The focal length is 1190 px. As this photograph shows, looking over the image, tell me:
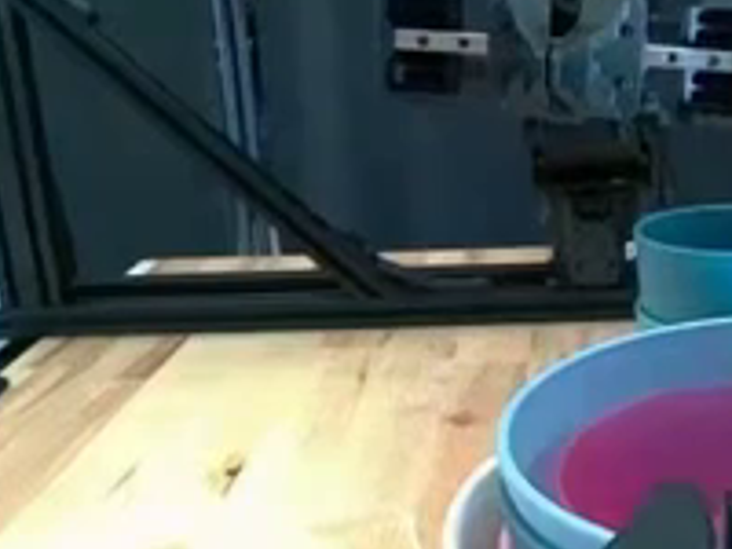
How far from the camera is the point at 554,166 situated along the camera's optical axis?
2.401 ft

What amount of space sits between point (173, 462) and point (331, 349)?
0.570 feet

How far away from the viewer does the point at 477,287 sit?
806 millimetres

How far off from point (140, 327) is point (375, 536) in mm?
361

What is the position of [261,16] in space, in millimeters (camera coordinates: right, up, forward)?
(-150, 399, 1940)

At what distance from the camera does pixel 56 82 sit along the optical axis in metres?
0.840

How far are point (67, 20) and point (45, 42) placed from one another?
3.8 centimetres

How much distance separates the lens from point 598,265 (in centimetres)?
75.2

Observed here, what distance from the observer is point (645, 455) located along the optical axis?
13.99 inches

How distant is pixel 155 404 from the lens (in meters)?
0.701

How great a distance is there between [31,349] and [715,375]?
0.563 meters

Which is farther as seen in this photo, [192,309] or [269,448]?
[192,309]

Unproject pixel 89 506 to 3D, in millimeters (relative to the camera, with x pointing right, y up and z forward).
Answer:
(-124, -109, 577)

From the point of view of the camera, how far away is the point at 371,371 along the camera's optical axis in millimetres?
720

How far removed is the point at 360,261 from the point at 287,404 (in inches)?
6.66

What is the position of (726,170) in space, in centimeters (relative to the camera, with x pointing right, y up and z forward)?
(55.4, 16.2, 176.8)

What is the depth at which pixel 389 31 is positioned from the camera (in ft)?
1.988

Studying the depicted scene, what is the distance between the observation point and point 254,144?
78.56 inches

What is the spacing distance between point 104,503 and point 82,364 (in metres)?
0.222
